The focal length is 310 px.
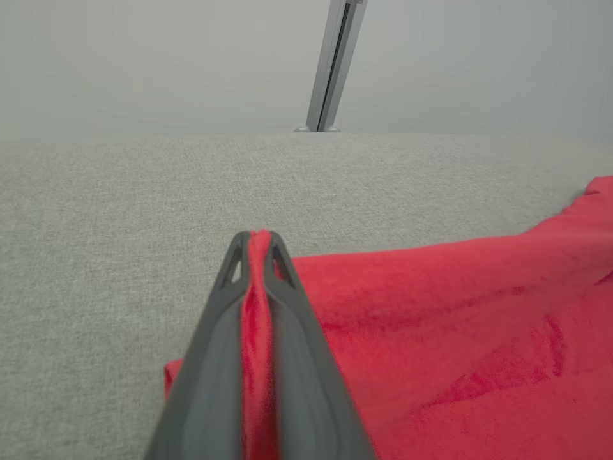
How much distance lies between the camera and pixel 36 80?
0.446 m

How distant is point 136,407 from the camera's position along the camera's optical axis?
0.120m

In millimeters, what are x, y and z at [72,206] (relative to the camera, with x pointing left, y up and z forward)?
(164, 17, 198)

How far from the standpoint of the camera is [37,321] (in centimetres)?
13.5

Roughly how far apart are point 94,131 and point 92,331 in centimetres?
54.6

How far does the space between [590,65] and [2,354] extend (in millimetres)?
1128

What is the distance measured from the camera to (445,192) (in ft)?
0.923

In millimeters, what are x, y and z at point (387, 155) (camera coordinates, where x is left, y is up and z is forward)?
(-81, 75, 326)

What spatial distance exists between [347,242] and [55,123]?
0.594 metres

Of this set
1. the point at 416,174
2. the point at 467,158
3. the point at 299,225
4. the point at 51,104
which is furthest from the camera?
the point at 51,104

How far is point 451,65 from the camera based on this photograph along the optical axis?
0.672 metres

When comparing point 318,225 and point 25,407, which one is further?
point 318,225

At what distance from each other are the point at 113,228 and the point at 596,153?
549 millimetres

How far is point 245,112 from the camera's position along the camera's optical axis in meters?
0.600

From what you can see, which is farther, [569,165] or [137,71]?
[137,71]

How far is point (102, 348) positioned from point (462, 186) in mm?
295

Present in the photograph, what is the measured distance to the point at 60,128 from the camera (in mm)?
508

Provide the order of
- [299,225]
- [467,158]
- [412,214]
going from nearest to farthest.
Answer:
[299,225], [412,214], [467,158]

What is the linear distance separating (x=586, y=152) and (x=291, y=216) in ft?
1.351

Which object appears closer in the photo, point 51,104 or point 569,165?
point 569,165

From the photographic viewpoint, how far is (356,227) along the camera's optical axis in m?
0.229

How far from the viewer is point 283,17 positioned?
51.2 centimetres

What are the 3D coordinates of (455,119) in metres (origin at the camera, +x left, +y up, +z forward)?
(-0.347, 0.261, 0.768)
